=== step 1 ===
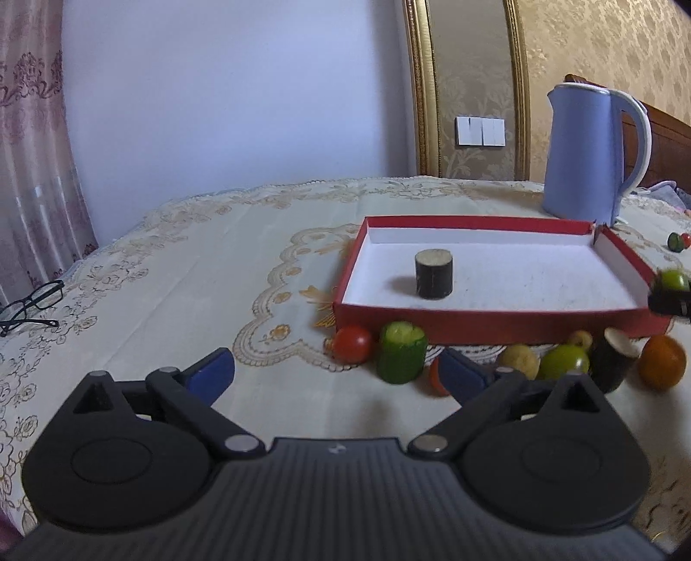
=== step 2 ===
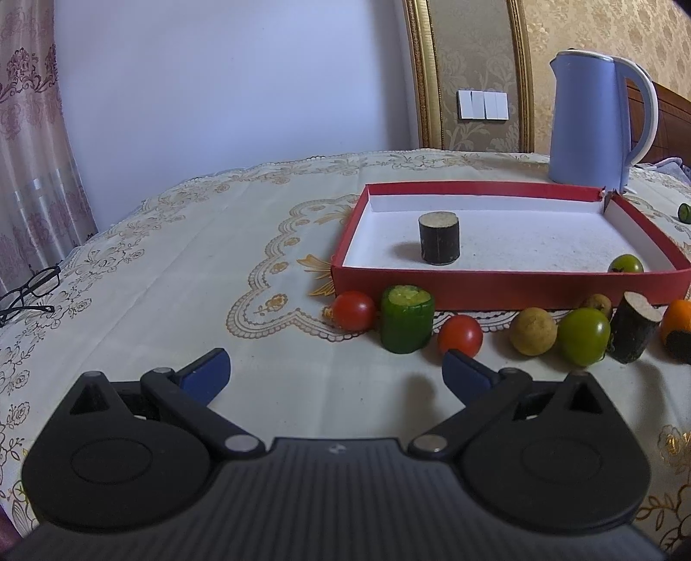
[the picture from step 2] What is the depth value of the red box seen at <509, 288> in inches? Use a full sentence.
Seen from the camera, the red box seen at <509, 288> lies at a depth of 7.4 inches.

